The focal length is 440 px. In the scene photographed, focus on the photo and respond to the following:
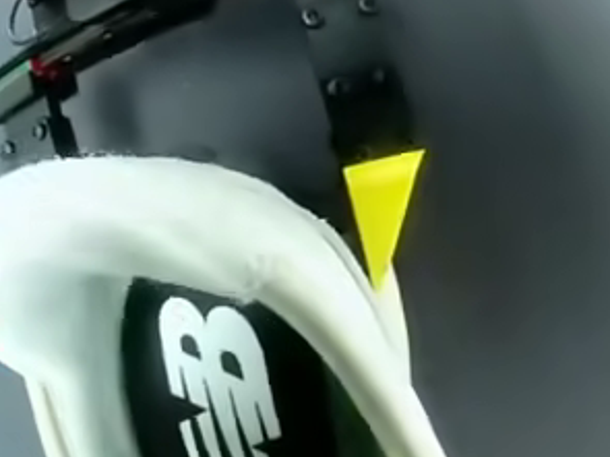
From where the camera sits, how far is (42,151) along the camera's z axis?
0.366 ft

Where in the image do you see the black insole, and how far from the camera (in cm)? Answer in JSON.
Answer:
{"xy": [222, 412], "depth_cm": 10.0}

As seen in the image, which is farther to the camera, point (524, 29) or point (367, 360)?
point (524, 29)

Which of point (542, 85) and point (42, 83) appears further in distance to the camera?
point (542, 85)

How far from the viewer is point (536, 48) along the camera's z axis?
147mm

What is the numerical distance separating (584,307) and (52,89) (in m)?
0.192

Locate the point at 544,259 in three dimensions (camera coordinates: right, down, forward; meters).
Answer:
(0.083, 0.007, 0.137)

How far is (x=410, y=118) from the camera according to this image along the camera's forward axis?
3.94 inches

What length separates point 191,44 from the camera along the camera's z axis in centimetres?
17.2

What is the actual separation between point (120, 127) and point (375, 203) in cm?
12.3

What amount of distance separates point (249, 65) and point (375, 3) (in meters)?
0.079

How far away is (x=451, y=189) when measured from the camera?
0.146 m

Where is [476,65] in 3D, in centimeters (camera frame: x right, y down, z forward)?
(6.2, -6.5, 15.0)

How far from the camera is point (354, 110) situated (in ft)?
0.331

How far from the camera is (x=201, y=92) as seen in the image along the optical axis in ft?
0.549

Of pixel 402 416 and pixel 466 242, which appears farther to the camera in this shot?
pixel 466 242

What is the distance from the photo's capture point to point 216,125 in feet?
0.538

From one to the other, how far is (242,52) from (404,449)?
15.3 cm
